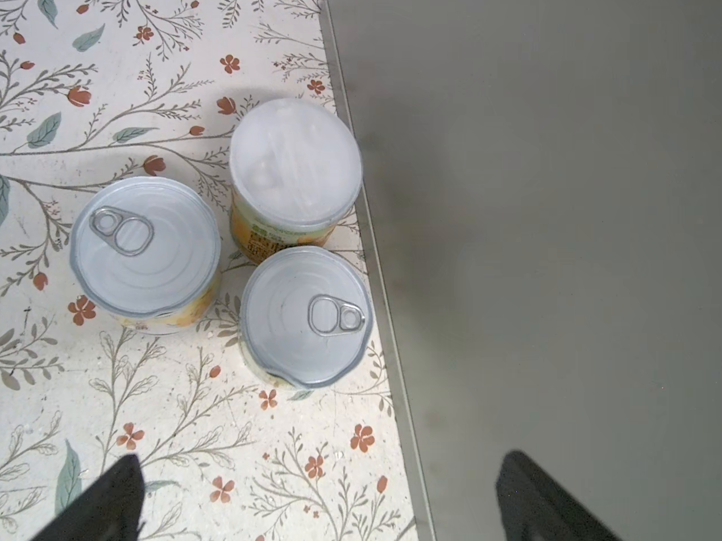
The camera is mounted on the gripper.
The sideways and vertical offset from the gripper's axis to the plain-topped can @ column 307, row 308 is 5 millimeters left and 33 millimeters down.
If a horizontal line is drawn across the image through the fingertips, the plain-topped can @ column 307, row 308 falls above it.
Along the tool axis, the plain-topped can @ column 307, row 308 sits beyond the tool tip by 119 millimeters.
